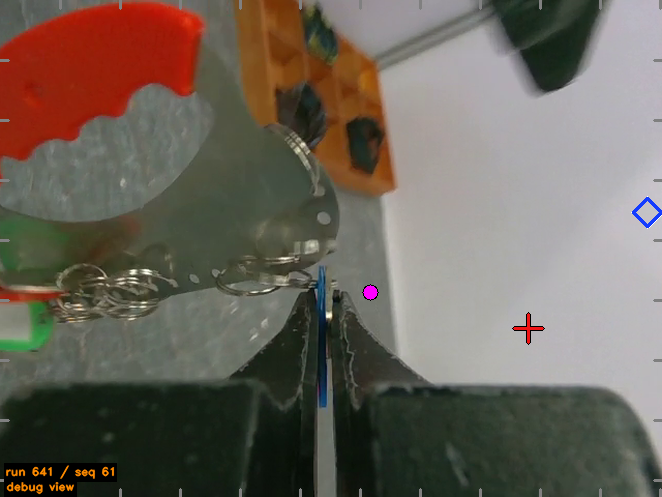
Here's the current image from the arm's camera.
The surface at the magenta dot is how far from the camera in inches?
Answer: The range from the camera to the surface at the magenta dot is 30.5 inches.
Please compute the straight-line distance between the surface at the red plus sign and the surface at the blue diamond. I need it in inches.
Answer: As the crow flies, the surface at the red plus sign to the surface at the blue diamond is 9.7 inches.
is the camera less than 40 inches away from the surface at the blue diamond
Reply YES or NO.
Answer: YES
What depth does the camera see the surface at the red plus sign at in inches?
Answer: The surface at the red plus sign lies at roughly 28.5 inches from the camera.
